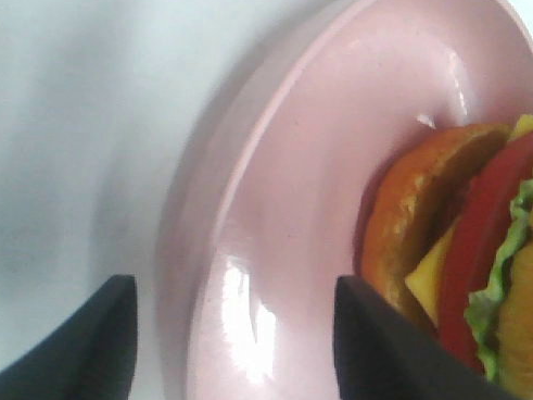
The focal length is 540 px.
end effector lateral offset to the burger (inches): right 2.9
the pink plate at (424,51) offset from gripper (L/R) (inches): right 2.9
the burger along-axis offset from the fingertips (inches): 1.8
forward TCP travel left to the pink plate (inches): 4.1
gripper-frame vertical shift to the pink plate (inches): up 1.6
